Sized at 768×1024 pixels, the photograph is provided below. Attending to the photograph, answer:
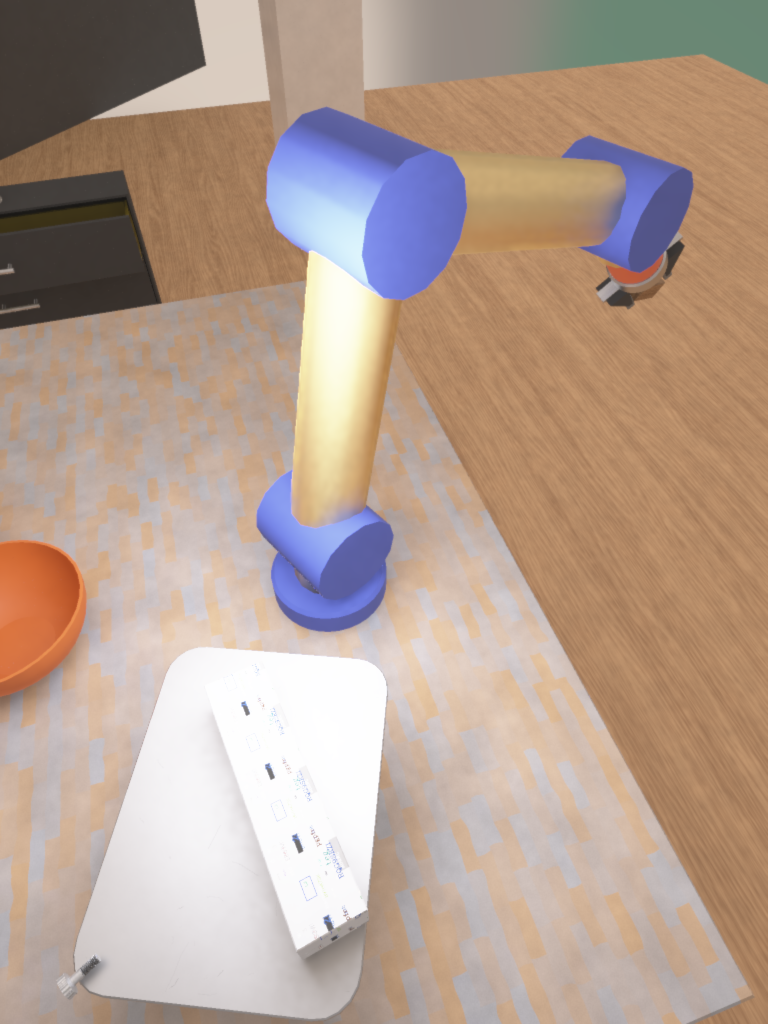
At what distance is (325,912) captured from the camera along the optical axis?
1.296 ft

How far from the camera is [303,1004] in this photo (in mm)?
396

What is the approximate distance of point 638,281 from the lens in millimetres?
760

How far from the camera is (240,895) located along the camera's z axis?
1.423 feet

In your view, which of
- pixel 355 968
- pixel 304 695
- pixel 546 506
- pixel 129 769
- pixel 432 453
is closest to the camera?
pixel 355 968

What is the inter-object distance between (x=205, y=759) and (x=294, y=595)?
0.735 ft

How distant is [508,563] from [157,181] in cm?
356.8

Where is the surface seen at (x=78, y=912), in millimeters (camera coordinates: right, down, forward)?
(-249, 327, 531)

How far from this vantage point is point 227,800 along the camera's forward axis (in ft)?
1.55

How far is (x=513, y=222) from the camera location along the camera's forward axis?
51.3 cm

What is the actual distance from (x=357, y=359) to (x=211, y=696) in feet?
0.91

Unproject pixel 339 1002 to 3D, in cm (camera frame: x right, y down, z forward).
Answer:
(-2.7, 29.9, 39.6)

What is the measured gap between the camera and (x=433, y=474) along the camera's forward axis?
0.85 m

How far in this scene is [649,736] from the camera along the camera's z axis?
4.929ft

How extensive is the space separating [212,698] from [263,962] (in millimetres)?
171

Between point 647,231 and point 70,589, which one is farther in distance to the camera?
point 70,589
